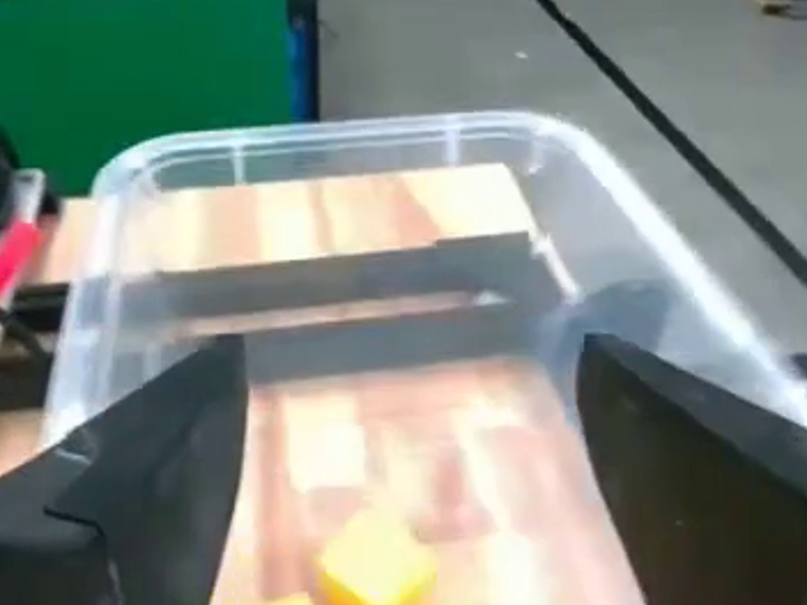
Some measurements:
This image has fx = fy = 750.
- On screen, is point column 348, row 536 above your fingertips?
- No.
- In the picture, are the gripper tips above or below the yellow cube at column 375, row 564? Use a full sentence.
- In the picture, the gripper tips are above the yellow cube at column 375, row 564.
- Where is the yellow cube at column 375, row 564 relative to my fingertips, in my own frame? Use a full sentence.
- For the tool tip to get to the yellow cube at column 375, row 564, move it 0.2 inches to the left, 5.9 inches down and 4.7 inches forward.
